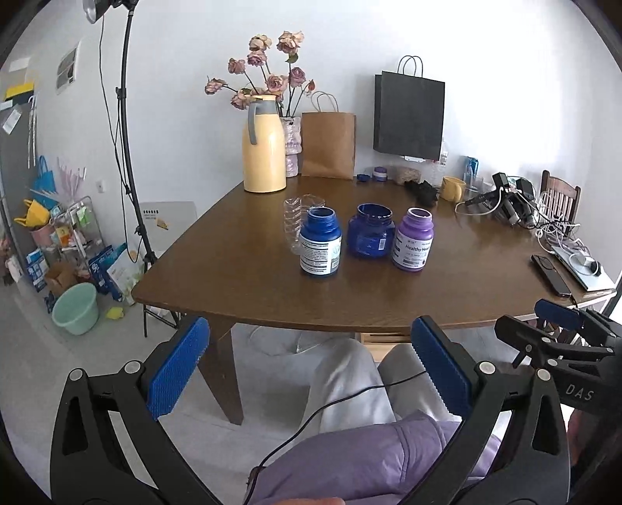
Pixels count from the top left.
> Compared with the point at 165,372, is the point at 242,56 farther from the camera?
yes
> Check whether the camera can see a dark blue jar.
yes
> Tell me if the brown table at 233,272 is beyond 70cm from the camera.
no
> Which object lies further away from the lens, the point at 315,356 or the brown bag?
point at 315,356
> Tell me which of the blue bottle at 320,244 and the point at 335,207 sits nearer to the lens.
blue bottle at 320,244
